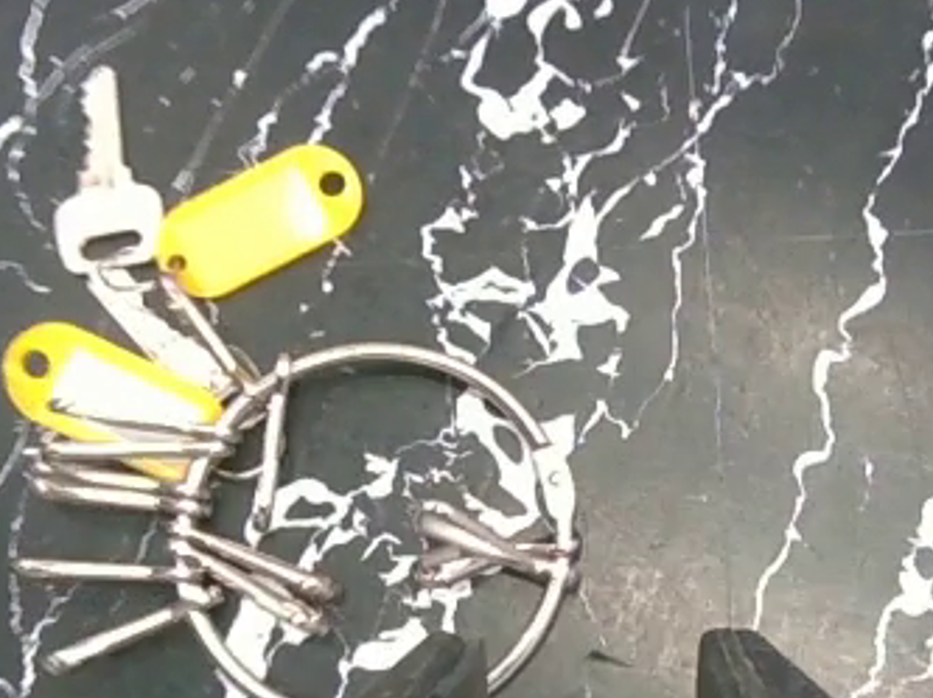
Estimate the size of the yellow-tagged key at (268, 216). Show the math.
Physical span ≈ 4.8 cm
Edges: (165, 268), (353, 174)
Apparent span = √((353 - 165)² + (268 - 174)²) = 210 px
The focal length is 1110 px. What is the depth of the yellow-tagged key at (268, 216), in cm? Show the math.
Depth = focal length · physical span / apparent span = 1110 · 4.8 / 210 = 25.4 cm
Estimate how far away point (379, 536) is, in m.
0.237
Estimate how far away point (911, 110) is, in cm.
26.2
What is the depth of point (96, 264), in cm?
25.0
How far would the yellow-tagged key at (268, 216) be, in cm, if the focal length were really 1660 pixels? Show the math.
Depth = focal length · physical span / apparent span = 1660 · 4.8 / 210 = 37.9 cm
